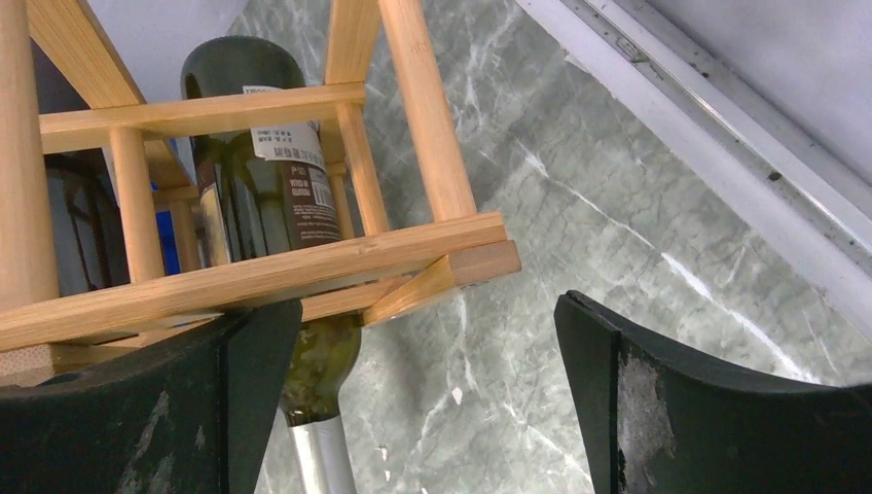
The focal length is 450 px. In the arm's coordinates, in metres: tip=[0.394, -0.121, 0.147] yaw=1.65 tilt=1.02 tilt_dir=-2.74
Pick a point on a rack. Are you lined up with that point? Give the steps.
Rack: at (376, 275)
Going straight down, the gripper lands at: (426, 300)
Gap right in the picture ~ 0.006 m (as if seen from straight overhead; perspective puts the point's pixel left of the landing spot)
Gap up in the picture ~ 0.009 m
Picture right, in the arm's axes = (cos(yaw), sin(yaw)) = (cos(1.65), sin(1.65)) = (-0.079, 0.997)
Picture up, in the arm's axes = (-sin(yaw), cos(yaw)) = (-0.997, -0.079)
Move = gap right * picture right + gap up * picture up = 0.006 * (-0.079, 0.997) + 0.009 * (-0.997, -0.079) = (-0.009, 0.005) m
New position = tip + move = (0.394, -0.121) + (-0.009, 0.005) = (0.385, -0.116) m
Distance to move = sqrt((-0.009)**2 + 0.005**2) = 0.010 m
Lined up (within 0.02 m)? 0.010 < 0.02, so yes
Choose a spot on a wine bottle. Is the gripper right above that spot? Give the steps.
Wine bottle: at (261, 172)
Going straight down, the gripper lands at: (426, 300)
Gap right in the picture ~ -0.121 m
Gap up in the picture ~ 0.064 m
Picture right, in the arm's axes = (cos(yaw), sin(yaw)) = (cos(1.65), sin(1.65)) = (-0.079, 0.997)
Picture up, in the arm's axes = (-sin(yaw), cos(yaw)) = (-0.997, -0.079)
Move = gap right * picture right + gap up * picture up = -0.121 * (-0.079, 0.997) + 0.064 * (-0.997, -0.079) = (-0.054, -0.126) m
New position = tip + move = (0.394, -0.121) + (-0.054, -0.126) = (0.340, -0.247) m
Distance to move = sqrt((-0.054)**2 + (-0.126)**2) = 0.137 m
Lined up (within 0.02 m)? 0.137 >= 0.02, so no
